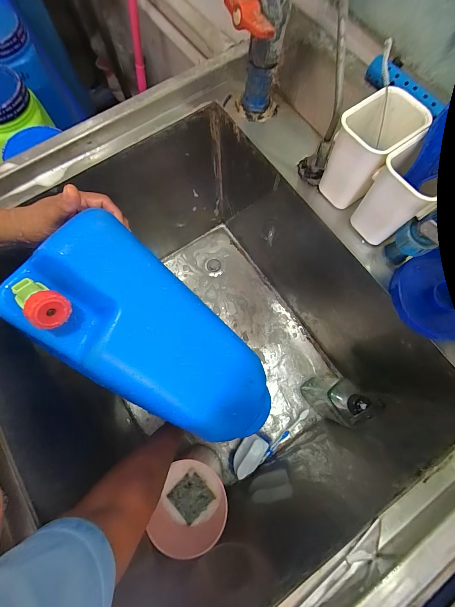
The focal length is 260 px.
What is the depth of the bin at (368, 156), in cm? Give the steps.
Edges: (411, 95), (319, 191)
Physical size ~ 18.0 cm
Apparent size = sqrt((411 - 319)**2 + (191 - 95)**2) = 133 px
Distance from the camera = focal length * physical size / apparent size = 260 * 18.0 / 133 = 35.2 cm
